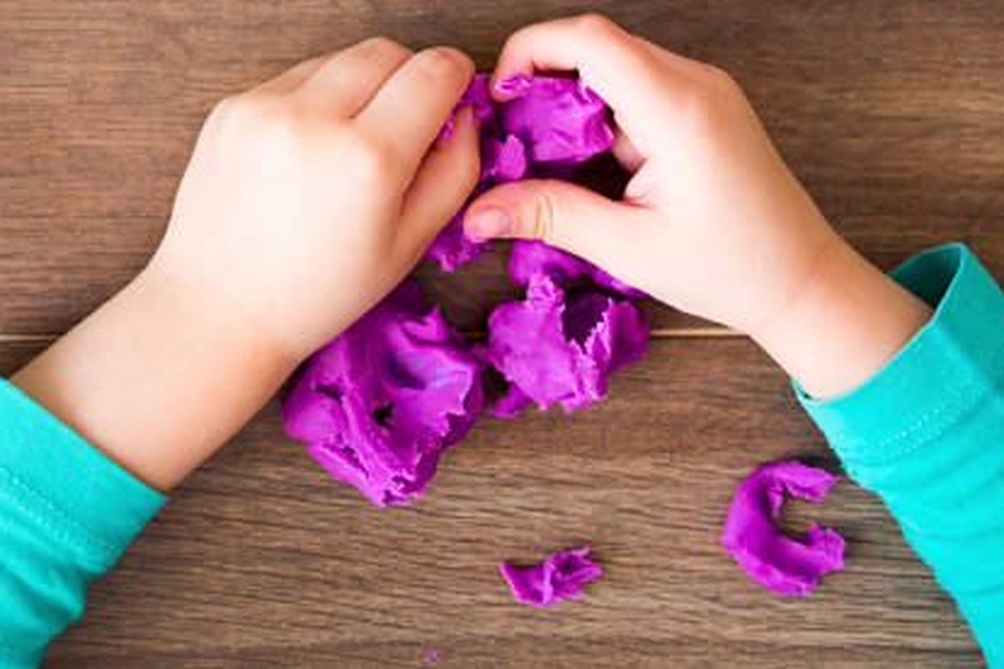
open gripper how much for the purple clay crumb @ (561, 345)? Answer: 4.2 centimeters.
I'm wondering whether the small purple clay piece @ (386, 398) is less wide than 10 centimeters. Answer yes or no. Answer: Yes.
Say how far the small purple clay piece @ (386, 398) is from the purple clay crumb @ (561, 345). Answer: 4.9 centimeters.
